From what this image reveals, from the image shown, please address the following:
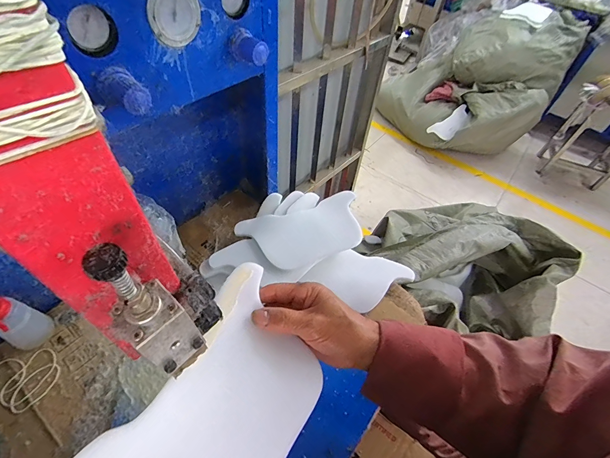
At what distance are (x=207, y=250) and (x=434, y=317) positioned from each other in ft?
1.60

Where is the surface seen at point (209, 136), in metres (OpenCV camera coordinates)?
(-0.177, -0.170, 0.584)

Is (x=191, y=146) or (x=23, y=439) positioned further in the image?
(x=191, y=146)

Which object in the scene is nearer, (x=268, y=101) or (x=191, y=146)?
(x=268, y=101)

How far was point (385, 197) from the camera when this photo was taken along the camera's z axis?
1.67 m

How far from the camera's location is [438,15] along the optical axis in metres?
2.33

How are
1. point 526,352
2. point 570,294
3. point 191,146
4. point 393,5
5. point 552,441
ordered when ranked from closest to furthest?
point 552,441 < point 526,352 < point 191,146 < point 393,5 < point 570,294

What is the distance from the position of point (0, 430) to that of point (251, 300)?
40.1cm

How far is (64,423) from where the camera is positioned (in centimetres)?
42.3

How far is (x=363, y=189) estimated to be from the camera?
1666 mm

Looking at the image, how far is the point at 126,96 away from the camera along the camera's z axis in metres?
0.29

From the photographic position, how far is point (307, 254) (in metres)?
0.59

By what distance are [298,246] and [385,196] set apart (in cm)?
117.5

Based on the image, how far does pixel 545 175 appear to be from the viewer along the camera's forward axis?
6.091ft

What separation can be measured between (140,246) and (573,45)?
7.853 ft

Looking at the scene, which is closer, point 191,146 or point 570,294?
point 191,146

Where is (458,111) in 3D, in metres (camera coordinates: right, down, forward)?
(0.855, -0.656, 1.761)

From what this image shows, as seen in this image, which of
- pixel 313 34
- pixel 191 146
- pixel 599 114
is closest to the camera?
pixel 191 146

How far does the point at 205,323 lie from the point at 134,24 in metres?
0.28

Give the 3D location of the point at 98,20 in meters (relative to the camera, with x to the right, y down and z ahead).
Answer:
(-0.186, -0.188, 0.284)

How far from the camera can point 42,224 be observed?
0.14 meters

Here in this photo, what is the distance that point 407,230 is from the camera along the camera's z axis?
990mm

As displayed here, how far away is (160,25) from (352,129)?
0.87 m
